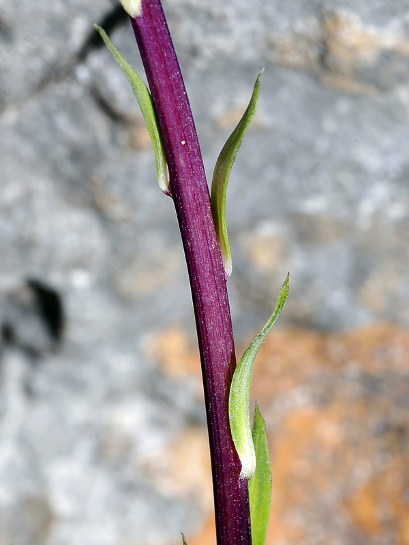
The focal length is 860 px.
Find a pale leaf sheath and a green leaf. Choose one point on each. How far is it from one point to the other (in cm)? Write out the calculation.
Pale leaf sheath: pixel (245, 393), depth ≈ 10.3 cm
Green leaf: pixel (225, 176), depth ≈ 10.3 cm
Offset in the image plane ≈ 2.6 cm
Depth offset = 10.3 - 10.3 = 0.0 cm
Straight-line distance = √(offset in the image plane² + depth offset²) = √(2.6² + 0.0²) = 2.6 cm
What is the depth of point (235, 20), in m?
0.15
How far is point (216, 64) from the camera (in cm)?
15.5
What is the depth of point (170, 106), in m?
0.10
